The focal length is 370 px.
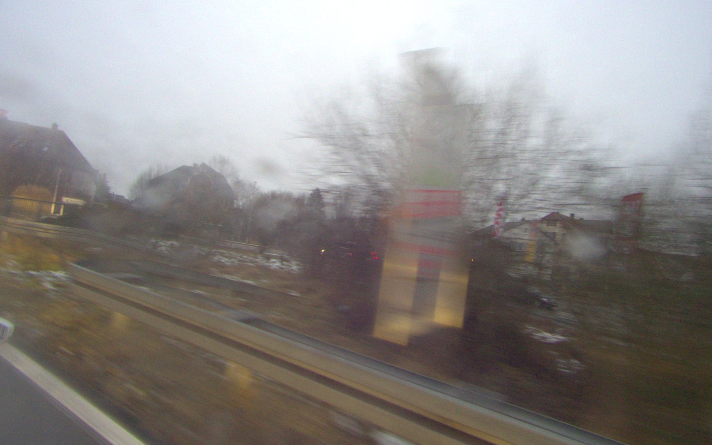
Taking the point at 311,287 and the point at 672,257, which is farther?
the point at 311,287

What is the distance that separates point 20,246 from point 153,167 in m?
34.5

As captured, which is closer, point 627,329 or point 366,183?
point 627,329

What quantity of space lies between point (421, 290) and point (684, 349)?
2085mm

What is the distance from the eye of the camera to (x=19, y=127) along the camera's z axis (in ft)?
39.2

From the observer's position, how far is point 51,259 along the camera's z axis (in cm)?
780

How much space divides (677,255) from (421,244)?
2416mm

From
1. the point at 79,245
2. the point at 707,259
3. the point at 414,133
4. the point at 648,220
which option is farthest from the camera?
the point at 79,245

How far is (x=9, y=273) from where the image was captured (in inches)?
264

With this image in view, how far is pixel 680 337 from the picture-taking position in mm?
2857

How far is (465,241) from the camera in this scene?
11.8 ft

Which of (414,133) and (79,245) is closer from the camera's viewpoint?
(414,133)

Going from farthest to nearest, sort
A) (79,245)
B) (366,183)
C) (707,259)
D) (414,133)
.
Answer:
(79,245) > (366,183) > (707,259) > (414,133)

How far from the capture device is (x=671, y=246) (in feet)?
9.64

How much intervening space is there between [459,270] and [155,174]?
41.6 meters

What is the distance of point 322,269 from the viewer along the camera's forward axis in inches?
237

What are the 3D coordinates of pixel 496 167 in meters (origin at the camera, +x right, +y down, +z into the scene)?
(2.47, -1.12, 6.51)

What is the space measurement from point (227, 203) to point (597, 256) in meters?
23.9

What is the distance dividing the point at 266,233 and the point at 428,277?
2355 centimetres

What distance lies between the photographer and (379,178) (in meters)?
7.22

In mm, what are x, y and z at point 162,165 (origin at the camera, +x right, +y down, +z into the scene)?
(-20989, -6894, 39426)

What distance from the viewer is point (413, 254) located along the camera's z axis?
114 inches

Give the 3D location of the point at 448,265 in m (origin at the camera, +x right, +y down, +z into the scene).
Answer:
(0.90, 0.32, 3.65)
